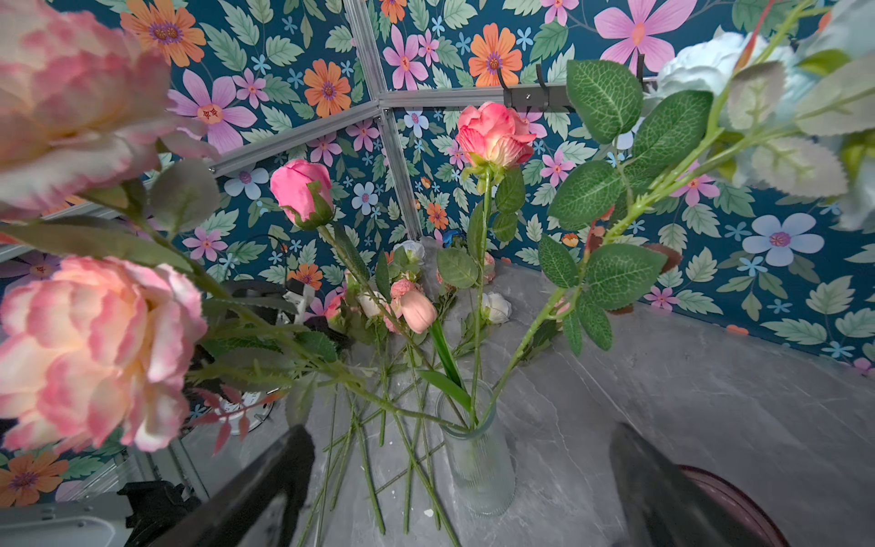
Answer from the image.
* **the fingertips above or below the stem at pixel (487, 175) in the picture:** below
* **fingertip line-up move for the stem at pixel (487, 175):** 3.3 cm to the right; 2.8 cm up
